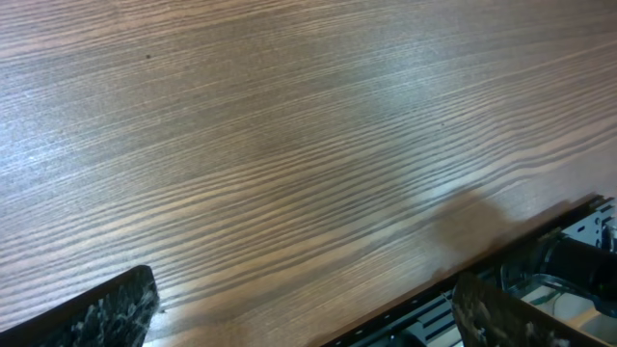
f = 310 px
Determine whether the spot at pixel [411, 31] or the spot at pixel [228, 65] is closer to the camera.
The spot at pixel [228, 65].

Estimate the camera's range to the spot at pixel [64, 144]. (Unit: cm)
24.1 centimetres.

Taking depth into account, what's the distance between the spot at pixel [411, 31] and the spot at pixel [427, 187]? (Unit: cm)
17.4 centimetres.

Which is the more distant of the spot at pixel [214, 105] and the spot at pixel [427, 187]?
The spot at pixel [427, 187].

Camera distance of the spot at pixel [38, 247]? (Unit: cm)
24.7 centimetres.

